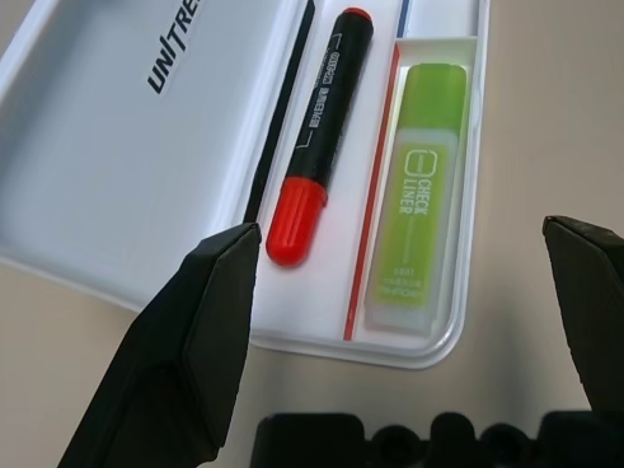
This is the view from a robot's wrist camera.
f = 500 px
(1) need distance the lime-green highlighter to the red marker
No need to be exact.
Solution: 0.05 metres
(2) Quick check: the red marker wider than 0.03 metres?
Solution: No
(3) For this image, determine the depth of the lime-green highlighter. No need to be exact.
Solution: 0.18 metres
